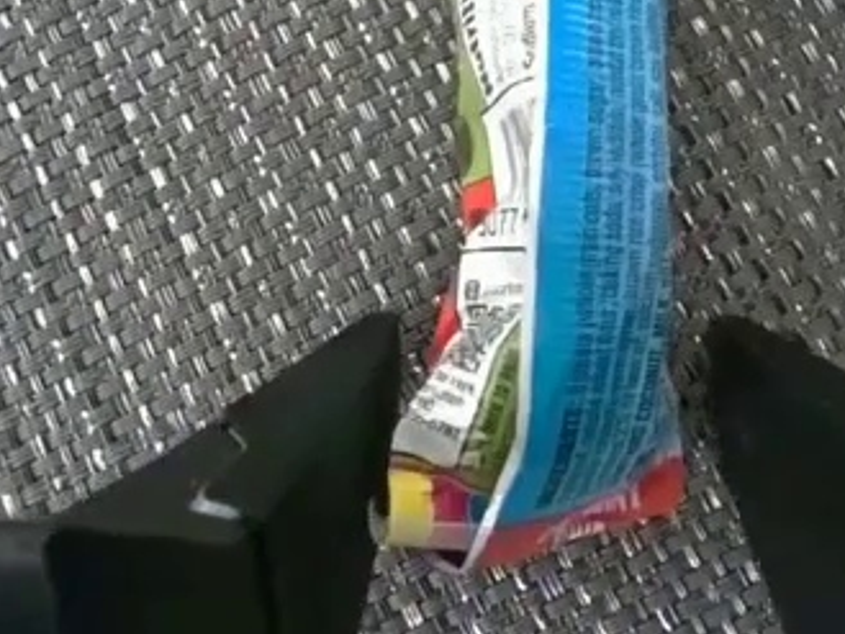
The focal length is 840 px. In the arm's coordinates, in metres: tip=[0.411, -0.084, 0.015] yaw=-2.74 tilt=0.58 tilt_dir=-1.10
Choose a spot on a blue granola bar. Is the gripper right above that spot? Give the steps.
Blue granola bar: pixel (576, 121)
Spot straight below the gripper: (556, 350)
Gap right in the picture ≈ 0.000 m
Gap up in the picture ≈ 0.022 m
Picture right, in the arm's axes = (cos(yaw), sin(yaw)) = (cos(-2.74), sin(-2.74)) = (-0.920, -0.391)
Picture up, in the arm's axes = (-sin(yaw), cos(yaw)) = (0.391, -0.920)
Move = gap right × picture right + gap up × picture up = 0.000 × (-0.920, -0.391) + 0.022 × (0.391, -0.920) = (0.009, -0.020) m
Goal = tip + move = (0.411, -0.084) + (0.009, -0.020) = (0.420, -0.104) m
Distance to move = √(0.009² + (-0.020)²) = 0.022 m
Lined up (within 0.02 m)? 0.022 ≥ 0.02, so no
